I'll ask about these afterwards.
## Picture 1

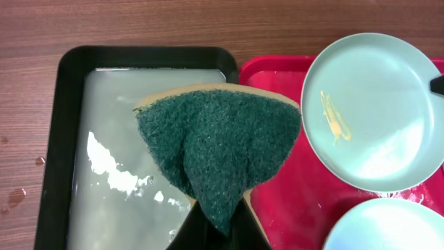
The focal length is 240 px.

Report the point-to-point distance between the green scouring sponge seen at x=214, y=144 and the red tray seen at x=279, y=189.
217mm
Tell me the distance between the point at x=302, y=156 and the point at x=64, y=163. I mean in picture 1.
261mm
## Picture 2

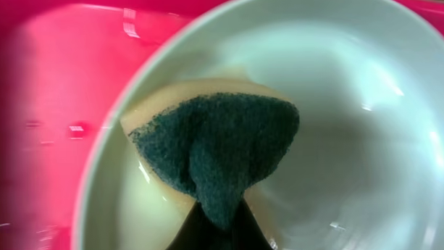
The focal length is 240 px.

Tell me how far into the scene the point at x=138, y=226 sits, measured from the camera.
96mm
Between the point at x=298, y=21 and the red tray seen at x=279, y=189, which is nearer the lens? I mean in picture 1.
The red tray seen at x=279, y=189
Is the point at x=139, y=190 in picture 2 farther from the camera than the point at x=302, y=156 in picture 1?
No
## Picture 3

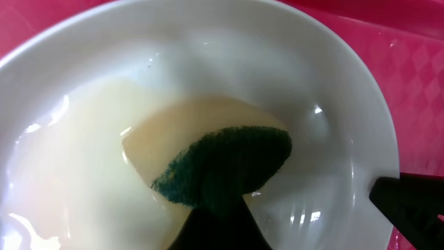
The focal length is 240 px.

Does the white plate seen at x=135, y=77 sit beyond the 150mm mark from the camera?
No
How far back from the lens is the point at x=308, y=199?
118mm
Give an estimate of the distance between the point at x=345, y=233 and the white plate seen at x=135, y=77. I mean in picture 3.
130mm
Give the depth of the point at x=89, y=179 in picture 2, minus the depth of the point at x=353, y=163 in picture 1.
-183mm
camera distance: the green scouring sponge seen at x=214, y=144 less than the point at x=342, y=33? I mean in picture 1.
Yes
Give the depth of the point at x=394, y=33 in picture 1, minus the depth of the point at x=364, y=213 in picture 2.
210mm
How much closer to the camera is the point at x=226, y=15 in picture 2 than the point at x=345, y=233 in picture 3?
33mm
